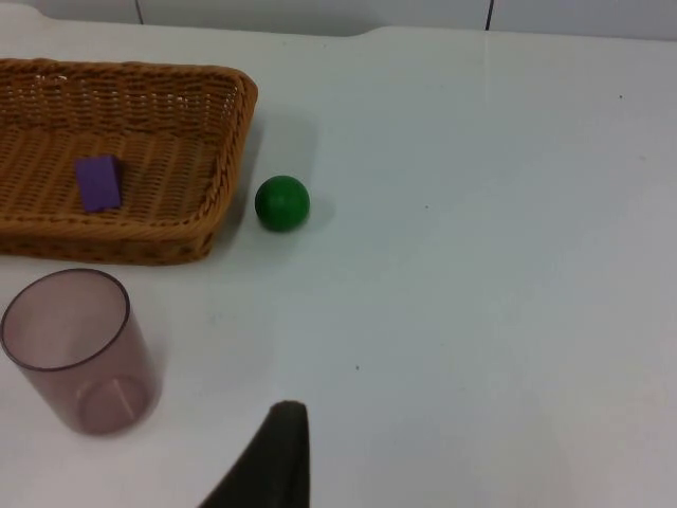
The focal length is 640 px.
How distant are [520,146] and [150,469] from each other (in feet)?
1.40

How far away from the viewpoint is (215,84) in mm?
563

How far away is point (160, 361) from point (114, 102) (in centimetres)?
26.4

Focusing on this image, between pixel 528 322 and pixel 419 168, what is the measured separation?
184 millimetres

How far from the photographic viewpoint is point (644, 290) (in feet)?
1.61

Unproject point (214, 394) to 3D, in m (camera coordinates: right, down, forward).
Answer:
(-0.082, 0.081, 0.432)

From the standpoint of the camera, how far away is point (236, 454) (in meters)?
0.40

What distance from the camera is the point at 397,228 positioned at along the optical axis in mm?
534

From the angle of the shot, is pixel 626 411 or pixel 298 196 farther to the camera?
pixel 298 196

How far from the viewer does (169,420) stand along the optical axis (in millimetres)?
419

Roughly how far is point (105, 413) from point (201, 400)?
0.06 meters

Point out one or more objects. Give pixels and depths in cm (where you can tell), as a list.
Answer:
- green ball (282, 202): 50.8 cm
- purple block (98, 183): 51.5 cm
- tinted clear cup (74, 350)

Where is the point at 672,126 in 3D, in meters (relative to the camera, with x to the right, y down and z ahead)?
(0.321, -0.140, 0.625)

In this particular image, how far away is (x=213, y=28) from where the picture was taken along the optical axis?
76.9 centimetres

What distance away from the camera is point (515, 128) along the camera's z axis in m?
0.62

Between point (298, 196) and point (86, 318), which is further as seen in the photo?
point (298, 196)

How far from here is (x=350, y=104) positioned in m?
0.65

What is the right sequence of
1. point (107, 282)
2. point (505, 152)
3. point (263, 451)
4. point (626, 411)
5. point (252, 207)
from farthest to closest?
1. point (505, 152)
2. point (252, 207)
3. point (626, 411)
4. point (107, 282)
5. point (263, 451)
